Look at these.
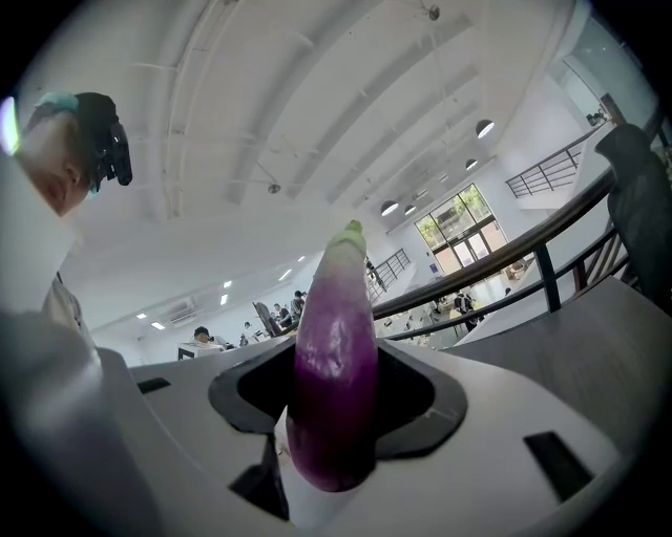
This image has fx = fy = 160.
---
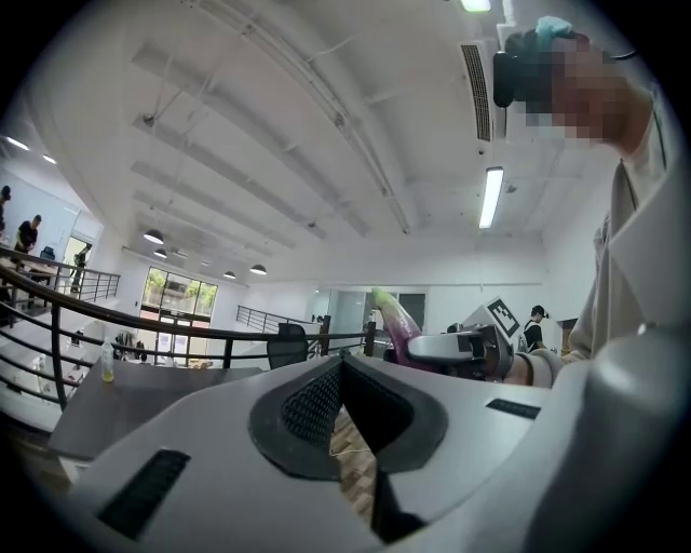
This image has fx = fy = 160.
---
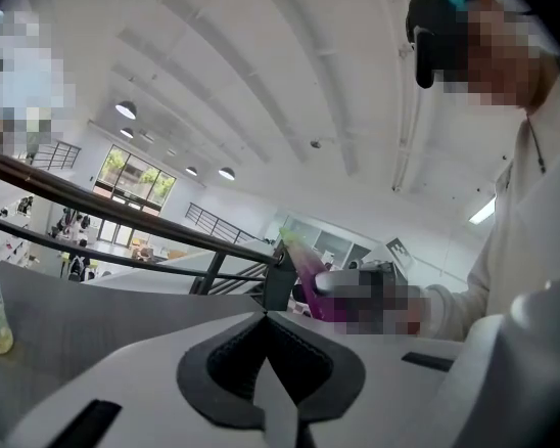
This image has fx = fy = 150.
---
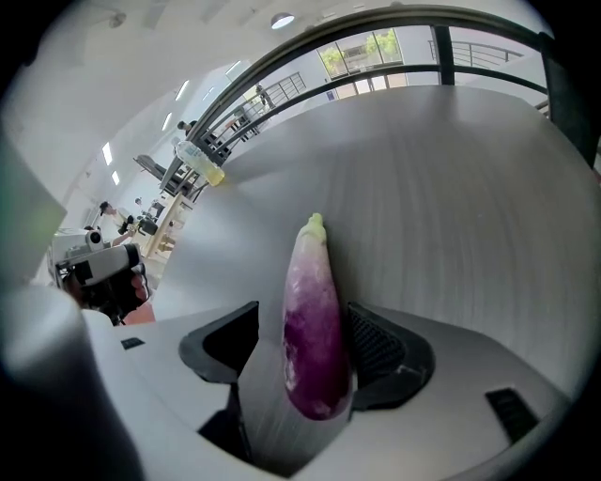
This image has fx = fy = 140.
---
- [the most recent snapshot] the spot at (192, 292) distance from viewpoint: 0.2 m
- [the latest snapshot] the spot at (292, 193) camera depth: 0.2 m
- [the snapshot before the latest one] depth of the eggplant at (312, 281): 0.2 m
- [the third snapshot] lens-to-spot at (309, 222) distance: 5.8 m
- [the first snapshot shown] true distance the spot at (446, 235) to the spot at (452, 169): 3.1 m
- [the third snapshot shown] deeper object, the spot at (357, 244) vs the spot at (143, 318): the spot at (357, 244)
